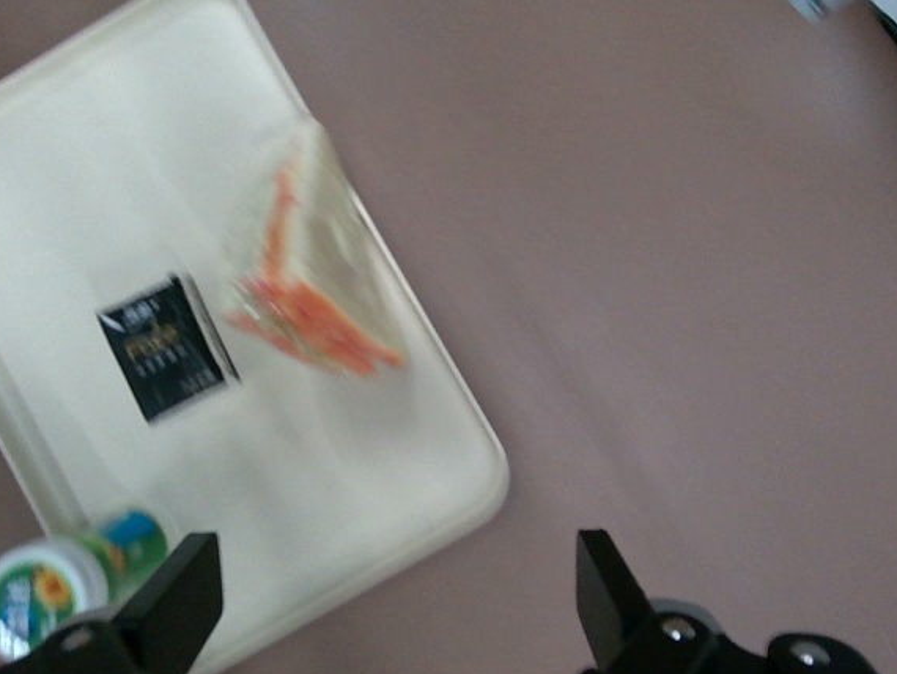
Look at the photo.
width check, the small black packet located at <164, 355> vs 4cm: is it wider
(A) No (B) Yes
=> (B)
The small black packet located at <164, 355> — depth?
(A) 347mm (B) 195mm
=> (A)
